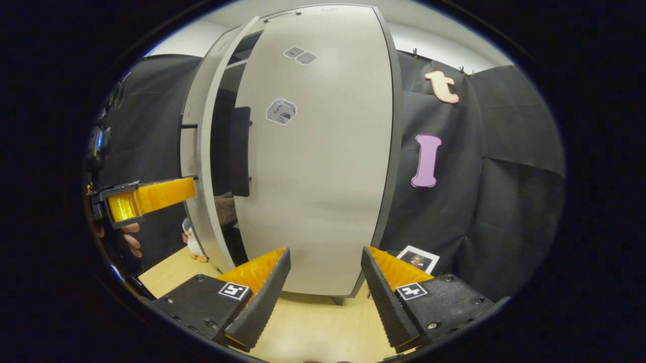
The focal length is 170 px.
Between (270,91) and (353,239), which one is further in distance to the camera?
(353,239)

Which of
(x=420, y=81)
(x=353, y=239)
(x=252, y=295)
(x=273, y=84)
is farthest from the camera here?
(x=420, y=81)

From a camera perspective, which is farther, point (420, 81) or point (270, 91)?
point (420, 81)

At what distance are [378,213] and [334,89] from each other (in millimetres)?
237

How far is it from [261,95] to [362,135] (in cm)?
18.1

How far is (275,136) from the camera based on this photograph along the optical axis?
0.757 ft

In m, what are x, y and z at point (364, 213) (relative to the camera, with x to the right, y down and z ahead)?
(0.068, 0.053, 0.260)

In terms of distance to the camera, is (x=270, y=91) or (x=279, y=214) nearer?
(x=270, y=91)

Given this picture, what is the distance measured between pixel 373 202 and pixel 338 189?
6.2 cm

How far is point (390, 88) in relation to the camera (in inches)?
7.70

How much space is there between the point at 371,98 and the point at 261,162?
0.208 m

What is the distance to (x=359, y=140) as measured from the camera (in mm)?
227

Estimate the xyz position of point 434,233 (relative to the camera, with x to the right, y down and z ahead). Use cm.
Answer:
(65.5, 32.1, 75.4)

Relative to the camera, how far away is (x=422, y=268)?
427mm

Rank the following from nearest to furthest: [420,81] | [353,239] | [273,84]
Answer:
[273,84], [353,239], [420,81]

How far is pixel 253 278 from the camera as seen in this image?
9.0cm

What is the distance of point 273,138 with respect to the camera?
231 millimetres

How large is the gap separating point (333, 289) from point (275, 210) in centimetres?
27.1

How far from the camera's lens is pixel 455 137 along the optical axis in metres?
0.594

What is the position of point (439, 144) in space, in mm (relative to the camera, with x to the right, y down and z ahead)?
(583, -233, 633)

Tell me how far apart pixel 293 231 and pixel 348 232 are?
9.8 cm

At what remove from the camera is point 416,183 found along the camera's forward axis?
715mm

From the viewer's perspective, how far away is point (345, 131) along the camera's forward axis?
0.734ft
